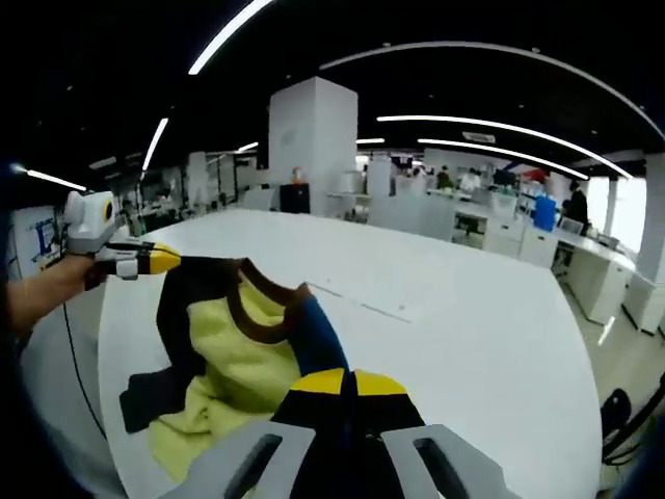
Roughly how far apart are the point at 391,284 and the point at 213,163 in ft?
20.053

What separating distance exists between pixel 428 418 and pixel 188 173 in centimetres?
624.3

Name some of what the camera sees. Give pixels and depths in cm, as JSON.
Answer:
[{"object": "garment", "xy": [234, 359], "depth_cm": 18.1}]

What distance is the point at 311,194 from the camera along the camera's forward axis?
9.791 feet

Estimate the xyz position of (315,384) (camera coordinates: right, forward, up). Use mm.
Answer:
(-13, 91, -54)

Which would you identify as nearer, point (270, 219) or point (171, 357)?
point (171, 357)

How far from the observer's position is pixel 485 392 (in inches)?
9.26

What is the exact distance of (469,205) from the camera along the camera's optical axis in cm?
246.8

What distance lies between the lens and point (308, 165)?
2881 mm

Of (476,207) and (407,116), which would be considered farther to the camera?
(407,116)

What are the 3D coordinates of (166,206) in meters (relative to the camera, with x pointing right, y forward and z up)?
(-4.173, 3.837, 1.434)

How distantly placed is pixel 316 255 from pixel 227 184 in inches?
222.58

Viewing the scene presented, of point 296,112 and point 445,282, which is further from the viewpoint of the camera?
point 296,112

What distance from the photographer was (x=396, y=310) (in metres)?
0.445

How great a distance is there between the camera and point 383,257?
2.344ft

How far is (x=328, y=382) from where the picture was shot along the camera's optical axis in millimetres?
93

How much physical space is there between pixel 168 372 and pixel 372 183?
2.619 meters

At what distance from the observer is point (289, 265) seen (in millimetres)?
651
